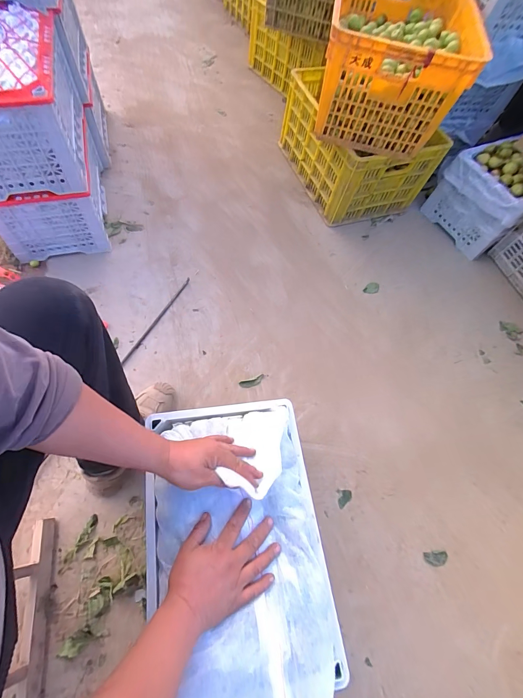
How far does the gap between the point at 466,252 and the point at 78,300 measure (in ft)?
3.958

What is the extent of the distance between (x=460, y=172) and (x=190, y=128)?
1.010m

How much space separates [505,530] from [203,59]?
2.141m

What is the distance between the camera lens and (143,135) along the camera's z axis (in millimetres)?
1231

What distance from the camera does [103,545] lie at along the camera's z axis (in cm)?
70.6

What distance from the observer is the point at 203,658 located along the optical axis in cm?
46.0

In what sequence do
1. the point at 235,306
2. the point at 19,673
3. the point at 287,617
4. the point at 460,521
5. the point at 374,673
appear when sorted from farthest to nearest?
the point at 235,306
the point at 460,521
the point at 374,673
the point at 19,673
the point at 287,617

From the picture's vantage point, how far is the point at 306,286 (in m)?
1.049

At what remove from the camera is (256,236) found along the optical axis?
1092 millimetres

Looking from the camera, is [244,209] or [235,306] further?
[244,209]

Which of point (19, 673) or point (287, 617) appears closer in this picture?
point (287, 617)

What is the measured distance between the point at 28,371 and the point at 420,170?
1.198 metres

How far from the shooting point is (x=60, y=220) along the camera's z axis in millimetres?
863

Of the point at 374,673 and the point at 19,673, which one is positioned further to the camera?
the point at 374,673

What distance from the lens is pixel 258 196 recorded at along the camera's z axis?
1149 millimetres

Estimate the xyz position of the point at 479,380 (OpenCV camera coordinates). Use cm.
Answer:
(57.1, 7.6, 92.0)

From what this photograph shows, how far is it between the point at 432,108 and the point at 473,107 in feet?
1.381

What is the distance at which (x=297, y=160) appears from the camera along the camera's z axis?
3.971 ft

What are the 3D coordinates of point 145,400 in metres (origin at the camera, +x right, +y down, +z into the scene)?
(-0.282, 0.120, 0.790)

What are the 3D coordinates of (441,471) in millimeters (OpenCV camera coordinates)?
(426, 286, 841)

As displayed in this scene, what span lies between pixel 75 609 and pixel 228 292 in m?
0.811

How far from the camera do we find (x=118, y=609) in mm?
670

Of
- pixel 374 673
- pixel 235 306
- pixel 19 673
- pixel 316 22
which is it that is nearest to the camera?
pixel 19 673
